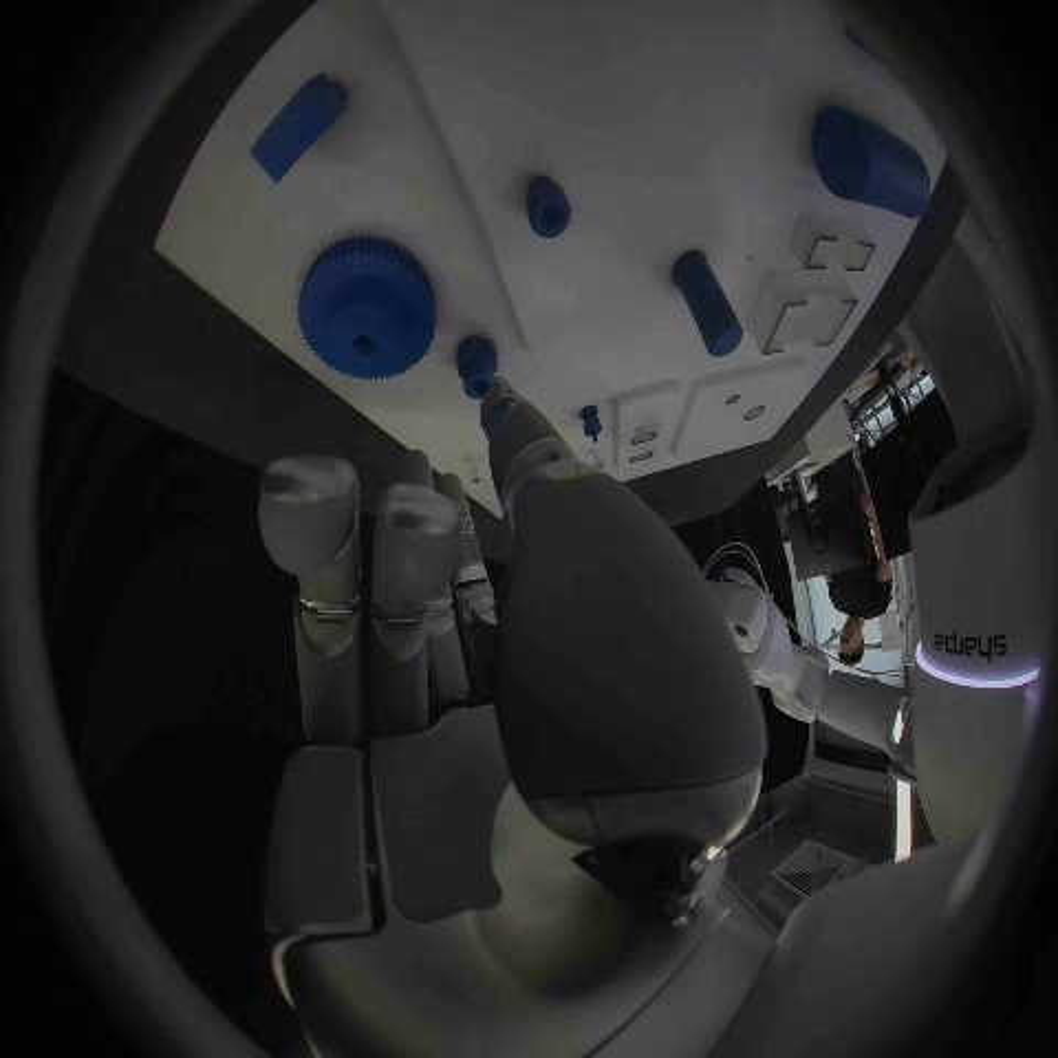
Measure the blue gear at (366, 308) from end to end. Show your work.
Real size: about 5.3 cm
Opposite edges: (366, 234), (366, 380)
Size in pixels = 380 - 234 = 146 px
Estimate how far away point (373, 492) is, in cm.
27.5
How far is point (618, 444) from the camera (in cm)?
25.5
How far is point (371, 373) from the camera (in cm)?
12.3
